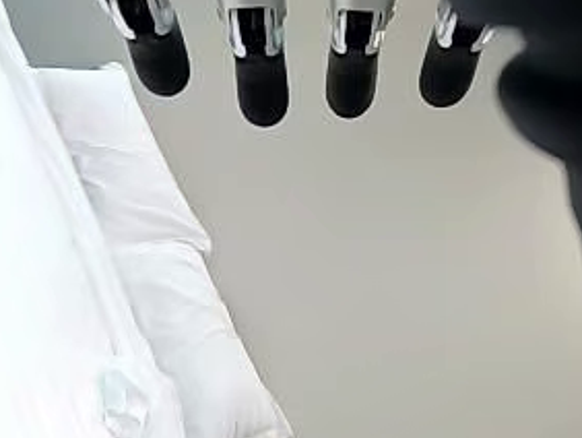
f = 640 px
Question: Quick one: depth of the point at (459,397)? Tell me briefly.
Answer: About 1.24 meters from the camera.

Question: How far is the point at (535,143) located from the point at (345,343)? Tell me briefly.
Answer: roughly 1.20 meters

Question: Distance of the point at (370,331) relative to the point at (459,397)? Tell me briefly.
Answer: Roughly 0.22 meters.

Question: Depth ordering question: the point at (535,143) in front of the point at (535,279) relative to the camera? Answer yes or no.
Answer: Yes

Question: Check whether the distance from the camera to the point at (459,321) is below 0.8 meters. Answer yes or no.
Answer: No

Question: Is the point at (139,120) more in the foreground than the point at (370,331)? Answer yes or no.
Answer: Yes

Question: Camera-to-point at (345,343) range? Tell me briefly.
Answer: About 1.23 meters.

